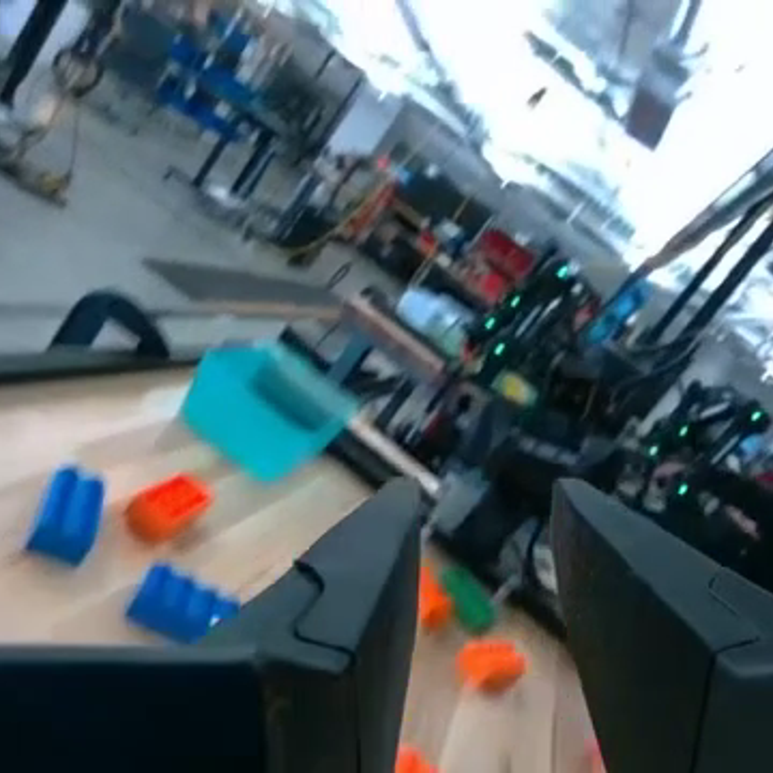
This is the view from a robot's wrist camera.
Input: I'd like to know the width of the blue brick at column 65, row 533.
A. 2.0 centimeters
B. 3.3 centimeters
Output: B
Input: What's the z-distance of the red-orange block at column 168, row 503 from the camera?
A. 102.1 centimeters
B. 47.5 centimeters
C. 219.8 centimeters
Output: B
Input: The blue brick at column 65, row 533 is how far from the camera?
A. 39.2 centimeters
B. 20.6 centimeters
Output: A
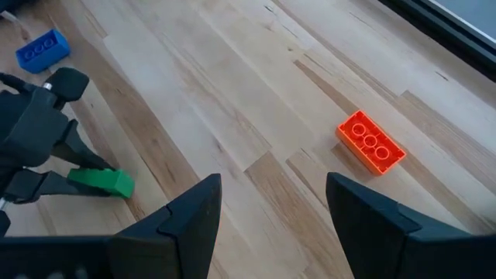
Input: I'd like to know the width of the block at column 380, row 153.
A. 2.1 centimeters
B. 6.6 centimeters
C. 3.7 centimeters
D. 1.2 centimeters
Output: C
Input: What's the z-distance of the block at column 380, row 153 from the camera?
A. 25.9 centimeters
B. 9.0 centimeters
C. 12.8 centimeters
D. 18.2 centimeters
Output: A
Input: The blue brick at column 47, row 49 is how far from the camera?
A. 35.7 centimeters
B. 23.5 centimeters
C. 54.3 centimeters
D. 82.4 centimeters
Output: A
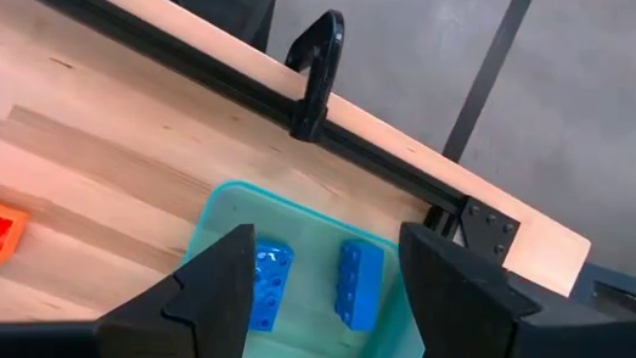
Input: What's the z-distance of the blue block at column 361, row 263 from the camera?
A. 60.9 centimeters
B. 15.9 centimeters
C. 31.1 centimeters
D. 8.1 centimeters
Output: C
